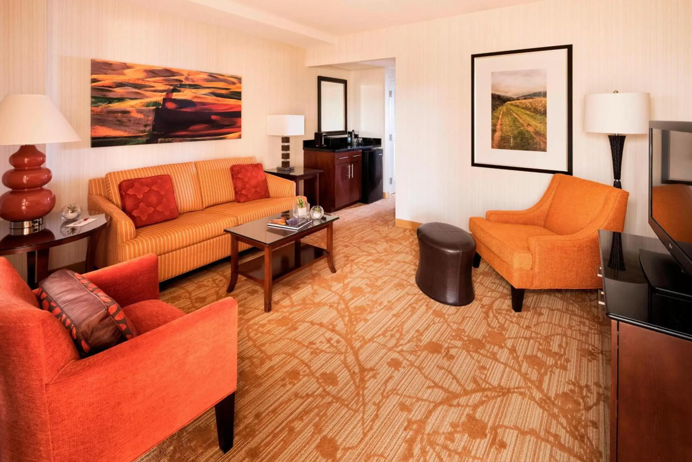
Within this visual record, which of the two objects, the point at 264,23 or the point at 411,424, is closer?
the point at 411,424

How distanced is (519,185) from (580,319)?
6.16ft

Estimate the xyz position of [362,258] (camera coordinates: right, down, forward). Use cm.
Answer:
(18, 29, 417)

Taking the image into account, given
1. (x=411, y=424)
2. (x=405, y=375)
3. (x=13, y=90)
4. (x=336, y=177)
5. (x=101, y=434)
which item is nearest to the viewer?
(x=101, y=434)

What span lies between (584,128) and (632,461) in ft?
9.36

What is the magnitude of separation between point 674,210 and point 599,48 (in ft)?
8.71

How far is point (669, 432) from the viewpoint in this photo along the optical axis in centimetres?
130

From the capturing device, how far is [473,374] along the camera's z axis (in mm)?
2211

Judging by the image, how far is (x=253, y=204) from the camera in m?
4.39

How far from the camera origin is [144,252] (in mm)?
3111

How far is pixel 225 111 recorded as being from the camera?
4832 mm

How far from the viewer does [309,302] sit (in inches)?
123

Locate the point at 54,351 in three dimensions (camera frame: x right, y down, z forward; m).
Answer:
(-0.87, 0.36, 1.14)

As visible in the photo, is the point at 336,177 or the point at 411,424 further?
the point at 336,177

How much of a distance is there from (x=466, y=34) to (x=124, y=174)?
397 centimetres

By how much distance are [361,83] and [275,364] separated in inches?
237

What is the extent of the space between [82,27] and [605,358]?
16.0 ft

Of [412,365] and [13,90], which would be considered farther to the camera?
[13,90]

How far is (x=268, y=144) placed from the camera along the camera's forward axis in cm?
556

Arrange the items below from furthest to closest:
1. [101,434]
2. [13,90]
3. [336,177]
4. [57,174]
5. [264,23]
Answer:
[336,177] > [264,23] > [57,174] > [13,90] > [101,434]

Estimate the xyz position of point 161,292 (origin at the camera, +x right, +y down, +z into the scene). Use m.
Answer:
(-1.59, 0.53, 3.29)

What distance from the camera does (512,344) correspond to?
99.3 inches

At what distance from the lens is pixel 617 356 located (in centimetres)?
139
